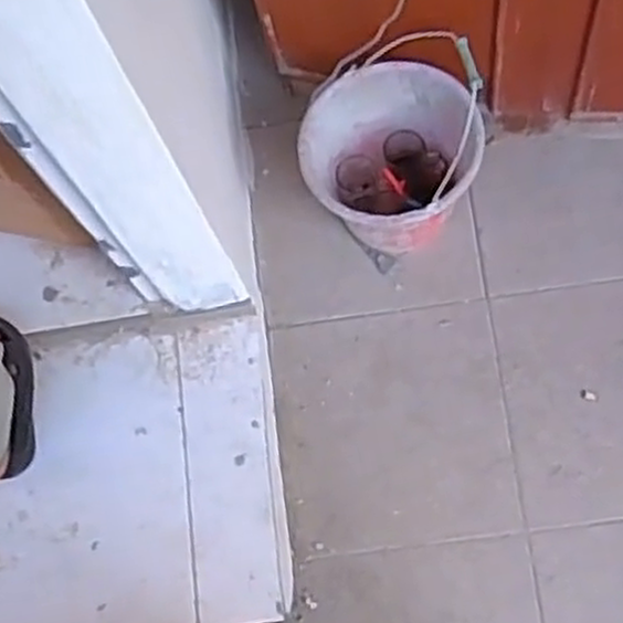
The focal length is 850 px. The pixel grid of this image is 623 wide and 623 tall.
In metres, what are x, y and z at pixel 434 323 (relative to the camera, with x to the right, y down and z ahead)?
(0.208, 0.023, 1.430)

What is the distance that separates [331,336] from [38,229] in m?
0.491

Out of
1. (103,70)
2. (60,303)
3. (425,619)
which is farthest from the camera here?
(60,303)

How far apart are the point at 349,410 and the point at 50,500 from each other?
48.9 centimetres

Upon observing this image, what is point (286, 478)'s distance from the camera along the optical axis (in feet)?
4.471

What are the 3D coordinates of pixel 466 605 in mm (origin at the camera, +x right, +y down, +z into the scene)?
(240, 456, 1263)

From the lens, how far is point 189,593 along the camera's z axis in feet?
4.066

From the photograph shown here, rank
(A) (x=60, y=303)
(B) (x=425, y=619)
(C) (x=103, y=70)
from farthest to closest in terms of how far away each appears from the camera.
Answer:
1. (A) (x=60, y=303)
2. (B) (x=425, y=619)
3. (C) (x=103, y=70)

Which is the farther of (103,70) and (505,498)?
(505,498)

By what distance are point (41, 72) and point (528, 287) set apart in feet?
2.740

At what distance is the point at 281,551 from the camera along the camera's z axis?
127.9cm

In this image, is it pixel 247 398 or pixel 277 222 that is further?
pixel 277 222

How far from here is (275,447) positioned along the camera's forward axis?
4.495ft

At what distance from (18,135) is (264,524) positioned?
0.636 metres

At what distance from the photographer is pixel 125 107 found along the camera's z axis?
936 millimetres

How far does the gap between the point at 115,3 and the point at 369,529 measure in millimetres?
818

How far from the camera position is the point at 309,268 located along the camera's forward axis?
1.492m

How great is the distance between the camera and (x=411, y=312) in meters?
1.443

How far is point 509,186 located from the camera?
146.9 centimetres

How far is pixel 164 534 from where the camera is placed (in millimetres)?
1279

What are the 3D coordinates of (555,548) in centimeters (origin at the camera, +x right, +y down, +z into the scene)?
(37.5, 36.4, 125.6)

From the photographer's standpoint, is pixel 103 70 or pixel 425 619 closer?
pixel 103 70

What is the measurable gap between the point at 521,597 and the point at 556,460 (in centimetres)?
21.9
